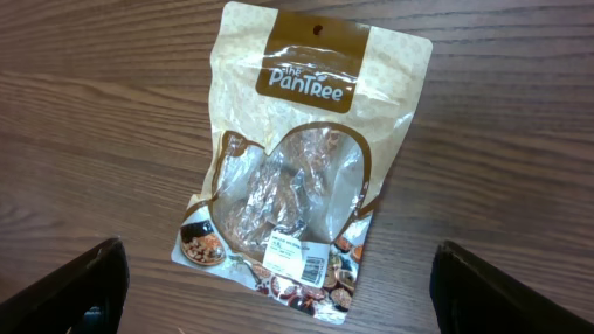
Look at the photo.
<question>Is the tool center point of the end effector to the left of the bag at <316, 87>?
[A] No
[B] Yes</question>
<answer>B</answer>
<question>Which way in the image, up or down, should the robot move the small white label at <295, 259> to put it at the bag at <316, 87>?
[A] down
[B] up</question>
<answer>B</answer>
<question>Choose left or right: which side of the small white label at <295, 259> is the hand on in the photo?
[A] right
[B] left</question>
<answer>B</answer>
